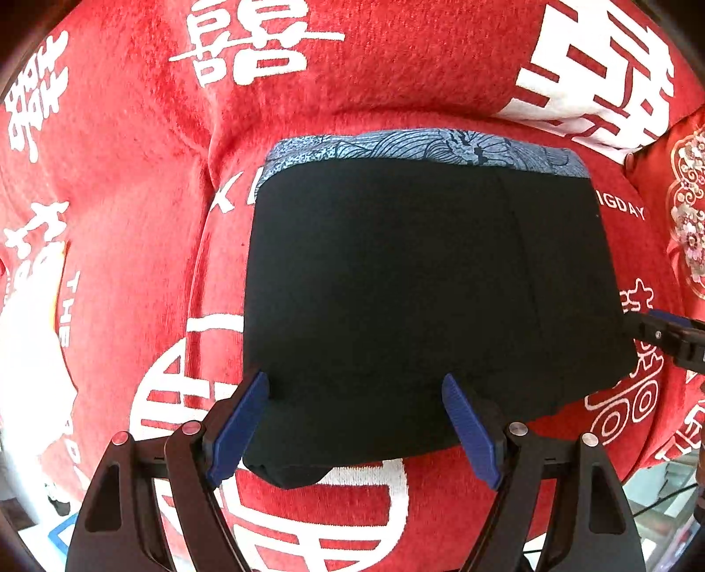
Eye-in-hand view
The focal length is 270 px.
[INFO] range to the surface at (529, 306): 126 millimeters
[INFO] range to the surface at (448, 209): 140 millimeters
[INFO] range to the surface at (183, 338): 220 millimeters
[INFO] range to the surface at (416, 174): 145 millimeters
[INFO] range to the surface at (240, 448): 78 millimeters
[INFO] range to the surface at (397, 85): 198 millimeters
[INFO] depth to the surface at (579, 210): 137 millimeters
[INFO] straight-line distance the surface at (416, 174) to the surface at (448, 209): 29 millimeters
